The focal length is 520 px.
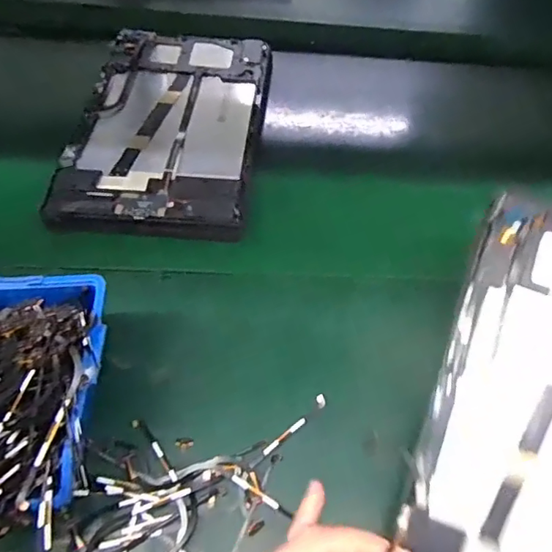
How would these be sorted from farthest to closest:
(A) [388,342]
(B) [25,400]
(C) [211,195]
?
(C) [211,195], (A) [388,342], (B) [25,400]

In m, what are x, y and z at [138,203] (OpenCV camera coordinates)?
(-0.106, -0.060, 0.430)

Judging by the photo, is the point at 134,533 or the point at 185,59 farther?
the point at 185,59

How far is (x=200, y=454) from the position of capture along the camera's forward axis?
348mm

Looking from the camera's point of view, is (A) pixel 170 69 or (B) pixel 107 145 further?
(A) pixel 170 69

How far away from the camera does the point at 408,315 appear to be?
1.315ft

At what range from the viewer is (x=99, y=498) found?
1.115 feet

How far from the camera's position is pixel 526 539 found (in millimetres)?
287

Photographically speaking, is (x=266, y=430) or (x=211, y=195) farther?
(x=211, y=195)

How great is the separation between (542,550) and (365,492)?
0.334 ft

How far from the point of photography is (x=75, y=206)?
0.433 m

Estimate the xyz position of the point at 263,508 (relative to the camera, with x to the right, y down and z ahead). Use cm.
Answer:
(-0.5, 13.8, 33.5)

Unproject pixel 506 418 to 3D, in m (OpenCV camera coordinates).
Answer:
(0.137, 0.084, 0.305)

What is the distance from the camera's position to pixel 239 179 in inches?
17.46

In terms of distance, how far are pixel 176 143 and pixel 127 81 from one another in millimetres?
102

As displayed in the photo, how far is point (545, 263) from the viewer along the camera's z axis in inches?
12.90

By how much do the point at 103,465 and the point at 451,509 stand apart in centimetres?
20.7

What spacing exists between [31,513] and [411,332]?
0.254 m

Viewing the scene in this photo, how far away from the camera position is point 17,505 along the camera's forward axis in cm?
28.8

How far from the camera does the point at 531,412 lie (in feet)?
0.992

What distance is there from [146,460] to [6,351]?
10.4 centimetres

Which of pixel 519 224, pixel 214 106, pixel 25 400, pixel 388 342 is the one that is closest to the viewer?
pixel 25 400

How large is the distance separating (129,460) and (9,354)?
96mm
